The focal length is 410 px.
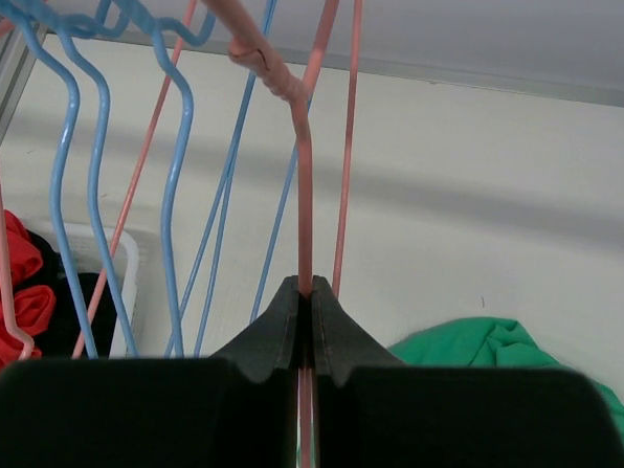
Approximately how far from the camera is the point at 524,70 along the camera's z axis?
0.55 meters

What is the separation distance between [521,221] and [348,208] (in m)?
0.22

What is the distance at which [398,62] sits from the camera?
0.59 meters

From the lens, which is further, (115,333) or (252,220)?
(252,220)

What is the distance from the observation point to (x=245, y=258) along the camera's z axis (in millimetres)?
555

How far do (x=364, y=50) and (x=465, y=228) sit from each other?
0.960ft

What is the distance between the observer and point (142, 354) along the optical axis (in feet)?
1.78

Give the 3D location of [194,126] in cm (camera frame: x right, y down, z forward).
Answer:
(-17.7, -16.2, 61.3)

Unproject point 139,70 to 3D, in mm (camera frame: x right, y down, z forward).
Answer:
(-276, -262, 651)

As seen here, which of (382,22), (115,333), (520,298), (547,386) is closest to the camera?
(547,386)

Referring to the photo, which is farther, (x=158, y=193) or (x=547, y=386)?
(x=158, y=193)

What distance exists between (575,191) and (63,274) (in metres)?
0.66

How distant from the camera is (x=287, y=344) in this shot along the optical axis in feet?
0.28

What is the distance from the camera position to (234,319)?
1.763 ft

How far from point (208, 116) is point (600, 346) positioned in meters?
0.60

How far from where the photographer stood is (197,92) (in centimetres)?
62.7

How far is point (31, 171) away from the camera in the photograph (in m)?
0.64

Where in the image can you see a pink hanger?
(303, 194)
